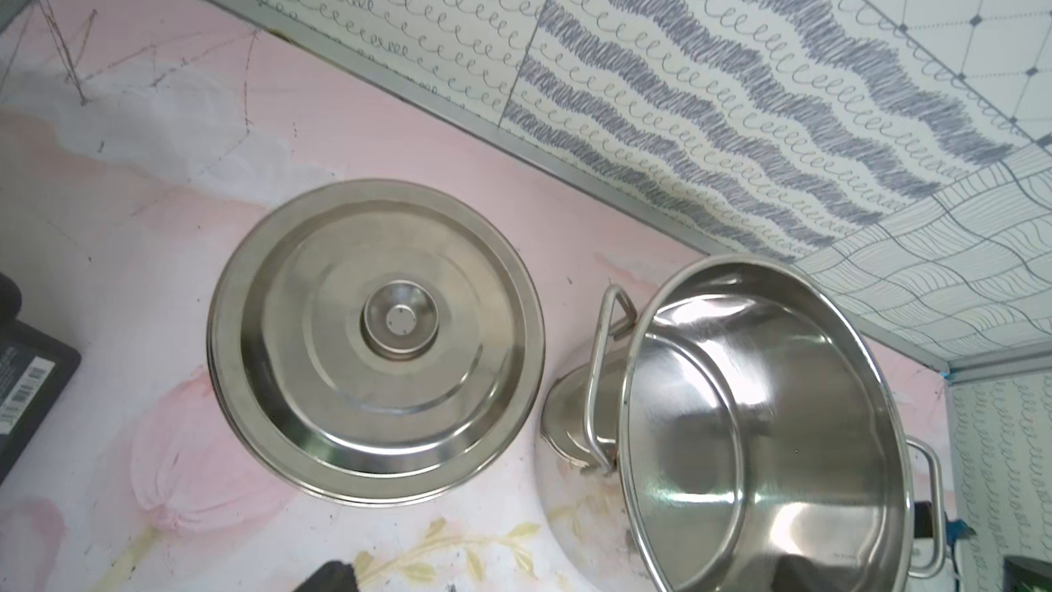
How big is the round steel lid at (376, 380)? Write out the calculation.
Actual size ≈ 26.4 cm
Edges: (376, 180), (376, 503)
Size in pixels = 503 − 180 = 323 px
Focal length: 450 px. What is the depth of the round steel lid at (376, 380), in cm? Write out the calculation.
Distance = focal length × actual size ÷ size in pixels = 450 × 26.4 ÷ 323 = 36.8 cm
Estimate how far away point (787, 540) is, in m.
0.409
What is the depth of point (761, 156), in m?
0.458
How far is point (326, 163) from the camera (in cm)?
40.0
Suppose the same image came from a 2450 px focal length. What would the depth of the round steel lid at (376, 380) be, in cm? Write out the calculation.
Distance = focal length × actual size ÷ size in pixels = 2450 × 26.4 ÷ 323 = 200.2 cm
